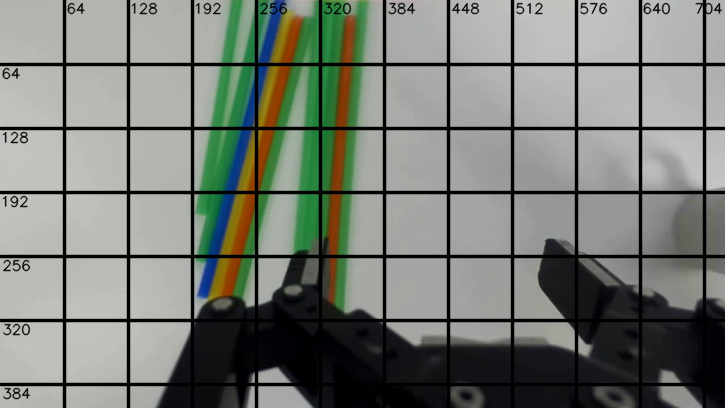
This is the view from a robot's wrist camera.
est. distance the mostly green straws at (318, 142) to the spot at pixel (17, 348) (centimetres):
26.4
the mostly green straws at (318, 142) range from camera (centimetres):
29.0
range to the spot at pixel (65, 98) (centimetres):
28.6
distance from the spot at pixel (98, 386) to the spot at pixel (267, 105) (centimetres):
24.0
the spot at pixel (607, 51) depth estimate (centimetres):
30.2
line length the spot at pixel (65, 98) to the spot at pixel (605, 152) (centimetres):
41.0
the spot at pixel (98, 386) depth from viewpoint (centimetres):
28.4
